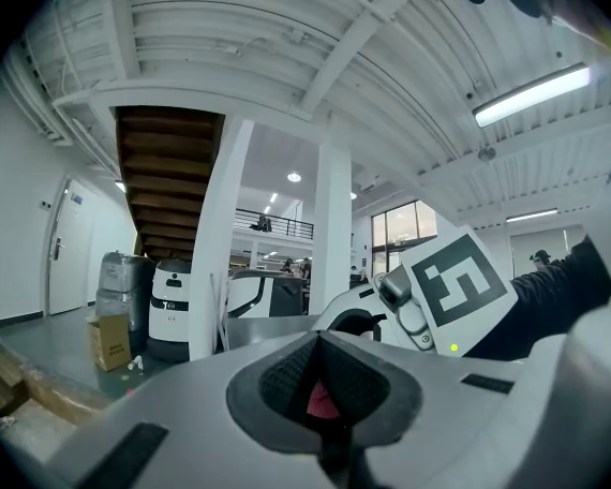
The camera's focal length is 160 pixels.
How far does pixel x=336, y=283 lie from the point of view of this shot? Tell me briefly. -> The camera is separated from pixel x=336, y=283 by 1.12m.
In this picture, how far from the camera is pixel x=348, y=309? Tell me briefly. -> Looking through the camera, pixel x=348, y=309 is about 0.16m away.
distance pixel x=234, y=281 and pixel x=211, y=124
Tell me briefly. -> The 3D distance between pixel x=234, y=281 and pixel x=211, y=124 comes to 1.57m.
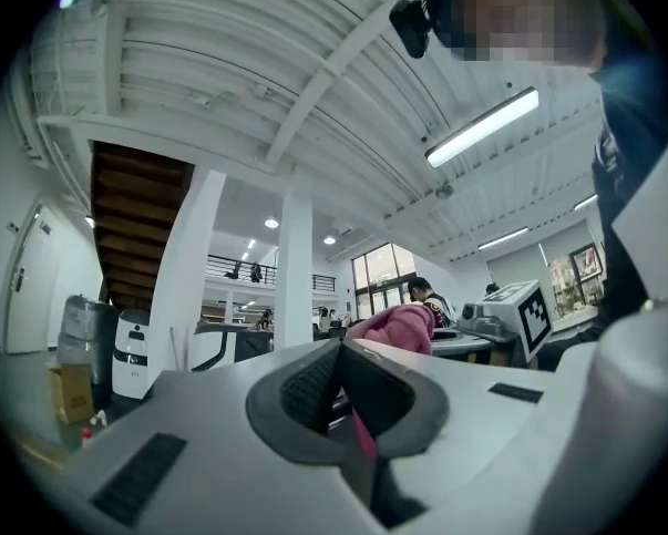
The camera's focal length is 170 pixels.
How far does pixel x=443, y=120 lie from the point of view of this shot? Tell me briefly. -> The camera is separated from pixel x=443, y=120 by 1.05m.
In this picture, how far from the camera is pixel x=307, y=297? Tell me briefly. -> Looking through the camera, pixel x=307, y=297 is about 1.25m away.
distance pixel x=474, y=215 and pixel x=285, y=244
Tell me briefly. -> The 3D distance between pixel x=474, y=215 and pixel x=285, y=244 comes to 3.36m.
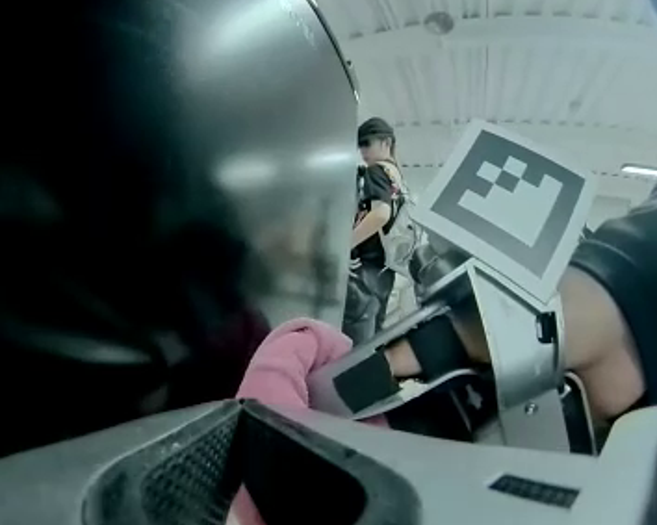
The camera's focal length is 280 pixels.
How far does pixel x=372, y=19 lie from the point of view of this shot? Tell me briefly. -> The camera is separated from pixel x=372, y=19 by 1.98m.
In this picture, how far from the camera is pixel x=257, y=410? Tell me briefly. -> Looking through the camera, pixel x=257, y=410 is about 0.09m away.
distance pixel x=372, y=19 and pixel x=431, y=114
Tell me briefly. -> The 3D distance between pixel x=372, y=19 and pixel x=431, y=114 comes to 1.86m.
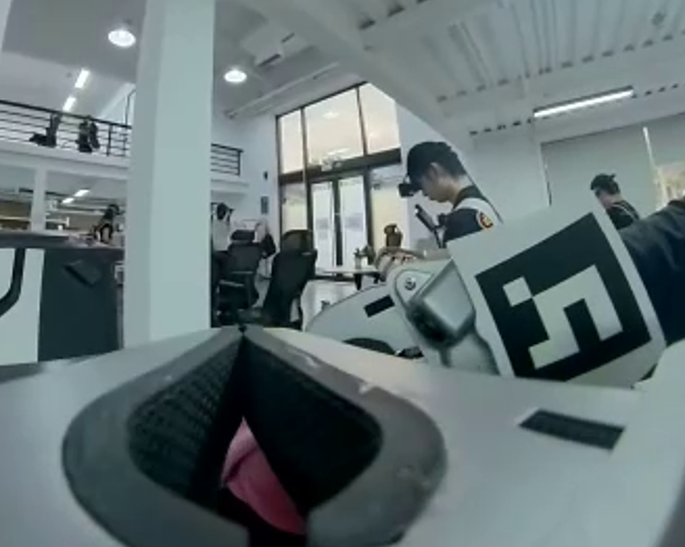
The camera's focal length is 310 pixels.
How far does pixel x=157, y=107 lie from the point of view of this shot? Tell me briefly. -> The camera is separated from pixel x=157, y=107 by 0.75m.
In this picture, how far from the camera is pixel x=514, y=312? Tell me briefly. -> Looking through the camera, pixel x=514, y=312 is about 0.13m away.
distance pixel x=28, y=335 and pixel x=487, y=301
Tell me briefly. -> The 3D distance between pixel x=28, y=335 and pixel x=487, y=301 comes to 1.40m.
